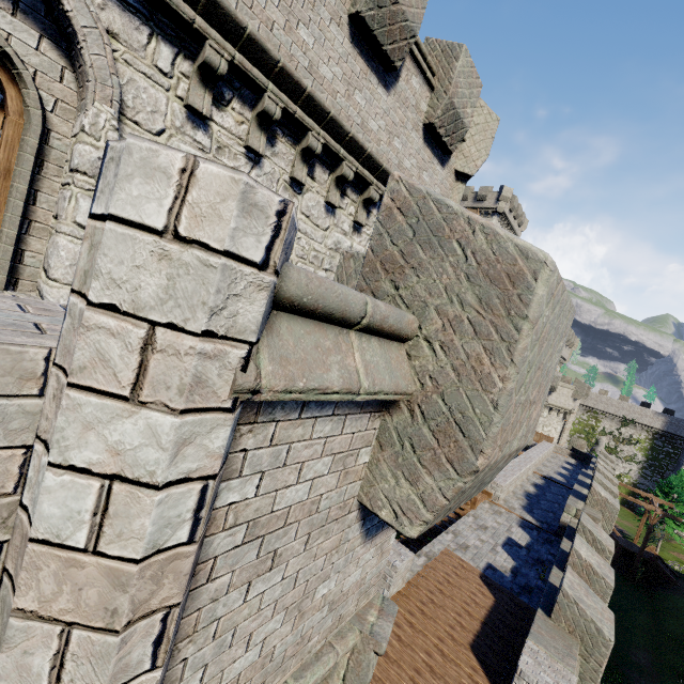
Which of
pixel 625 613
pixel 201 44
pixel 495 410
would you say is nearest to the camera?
pixel 495 410

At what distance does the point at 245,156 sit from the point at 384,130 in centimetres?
338

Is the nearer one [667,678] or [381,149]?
[381,149]

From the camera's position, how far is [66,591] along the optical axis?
1.04 m

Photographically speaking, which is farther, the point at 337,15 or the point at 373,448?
the point at 337,15

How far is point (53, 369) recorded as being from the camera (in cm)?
110

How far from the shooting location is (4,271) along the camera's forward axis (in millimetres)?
4129

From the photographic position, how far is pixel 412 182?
2389mm

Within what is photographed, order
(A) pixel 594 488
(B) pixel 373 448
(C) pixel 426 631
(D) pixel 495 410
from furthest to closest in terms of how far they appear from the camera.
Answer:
(A) pixel 594 488
(C) pixel 426 631
(B) pixel 373 448
(D) pixel 495 410

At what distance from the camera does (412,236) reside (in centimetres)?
230

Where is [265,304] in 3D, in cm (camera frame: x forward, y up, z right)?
(114, 13, -26)

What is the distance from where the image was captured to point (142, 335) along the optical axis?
3.25 feet

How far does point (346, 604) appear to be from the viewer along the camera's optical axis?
8.82 ft

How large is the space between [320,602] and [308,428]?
1.48 meters

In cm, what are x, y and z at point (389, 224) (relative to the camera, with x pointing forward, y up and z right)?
(243, 83, 34)

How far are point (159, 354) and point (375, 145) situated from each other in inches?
303

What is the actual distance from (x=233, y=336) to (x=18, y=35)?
213 inches

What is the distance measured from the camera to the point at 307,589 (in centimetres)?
213

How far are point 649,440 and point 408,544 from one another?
6128 centimetres

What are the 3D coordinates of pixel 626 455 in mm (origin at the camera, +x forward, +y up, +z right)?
(56156, -18690, 46768)

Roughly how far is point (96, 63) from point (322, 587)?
5783 mm

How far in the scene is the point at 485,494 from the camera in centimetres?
1800
